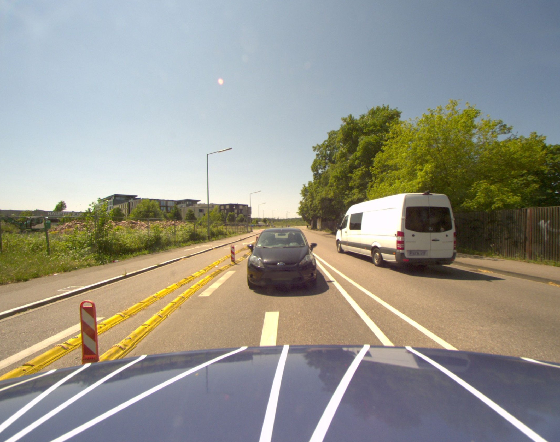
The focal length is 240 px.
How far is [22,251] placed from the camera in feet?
39.0

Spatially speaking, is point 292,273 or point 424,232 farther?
point 424,232

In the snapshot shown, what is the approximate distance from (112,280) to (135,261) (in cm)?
413

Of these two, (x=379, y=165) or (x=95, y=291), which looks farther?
(x=379, y=165)

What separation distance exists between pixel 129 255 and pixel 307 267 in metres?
10.5

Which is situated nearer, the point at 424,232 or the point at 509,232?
the point at 424,232

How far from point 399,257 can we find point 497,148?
914 cm

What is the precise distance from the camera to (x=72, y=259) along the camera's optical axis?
363 inches

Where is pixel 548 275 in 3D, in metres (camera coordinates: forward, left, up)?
(6.92, -8.16, -1.66)

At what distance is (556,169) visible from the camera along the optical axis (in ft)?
143

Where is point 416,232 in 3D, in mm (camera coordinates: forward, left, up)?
(6429, -3774, -324)

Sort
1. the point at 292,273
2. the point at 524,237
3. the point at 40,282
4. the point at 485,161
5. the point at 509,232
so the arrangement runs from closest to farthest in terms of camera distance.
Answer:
the point at 292,273
the point at 40,282
the point at 524,237
the point at 509,232
the point at 485,161

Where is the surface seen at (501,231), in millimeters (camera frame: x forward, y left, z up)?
(9931, -9541, -456)

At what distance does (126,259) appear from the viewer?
36.8 feet

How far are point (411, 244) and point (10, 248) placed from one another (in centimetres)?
1832

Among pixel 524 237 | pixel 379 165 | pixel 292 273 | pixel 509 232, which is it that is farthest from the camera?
pixel 379 165

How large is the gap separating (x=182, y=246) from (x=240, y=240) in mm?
9090

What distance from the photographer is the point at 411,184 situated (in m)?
11.8

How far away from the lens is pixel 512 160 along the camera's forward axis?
12.0 m

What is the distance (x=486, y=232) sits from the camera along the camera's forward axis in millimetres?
10592

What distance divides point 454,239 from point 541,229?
17.5 ft

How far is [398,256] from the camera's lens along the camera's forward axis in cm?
724

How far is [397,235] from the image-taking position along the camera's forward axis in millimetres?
7351
